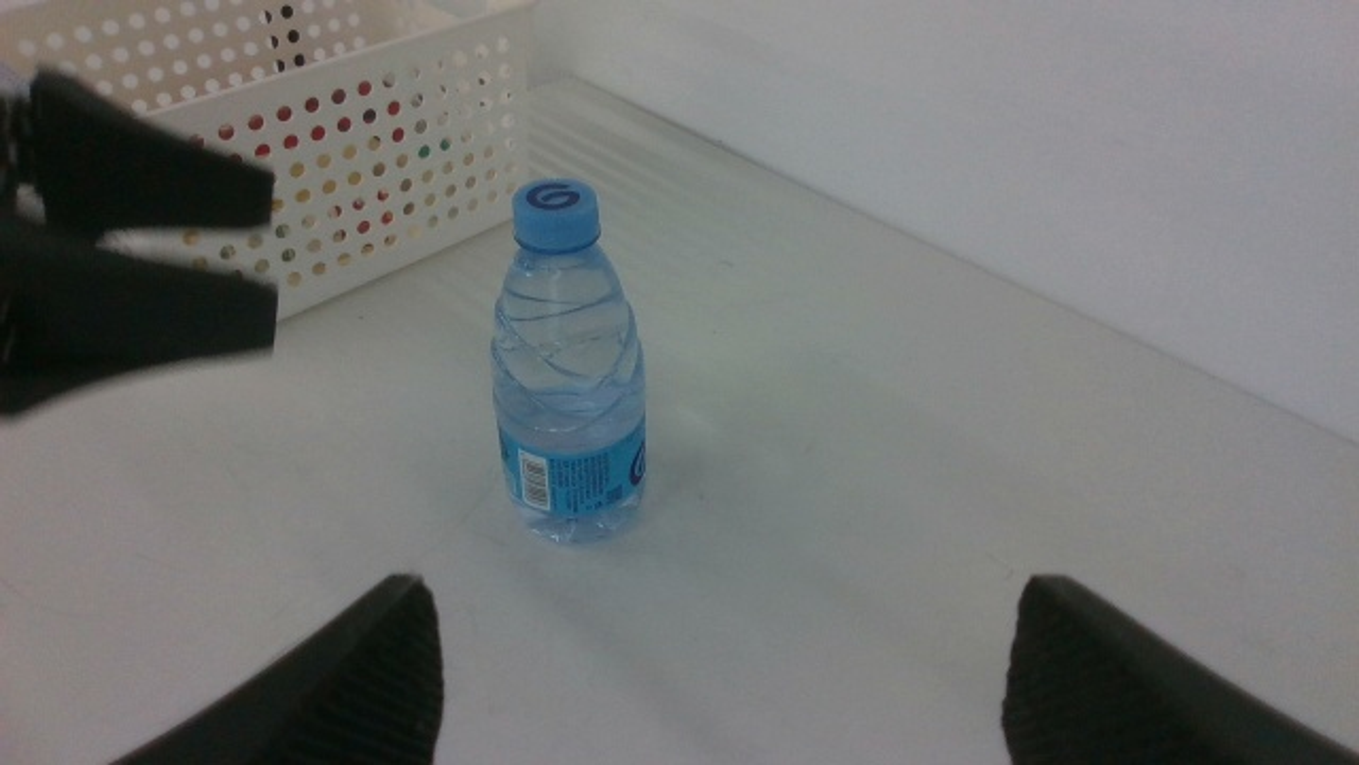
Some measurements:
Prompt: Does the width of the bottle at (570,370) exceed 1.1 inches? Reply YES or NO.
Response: YES

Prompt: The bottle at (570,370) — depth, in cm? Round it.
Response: The bottle at (570,370) sits 37 centimeters from the camera.

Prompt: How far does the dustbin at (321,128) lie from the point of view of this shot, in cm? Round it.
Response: The camera sees the dustbin at (321,128) at a depth of 50 centimeters.

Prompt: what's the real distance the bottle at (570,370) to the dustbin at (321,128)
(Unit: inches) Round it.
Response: A straight line from the bottle at (570,370) to the dustbin at (321,128) would be 9 inches long.

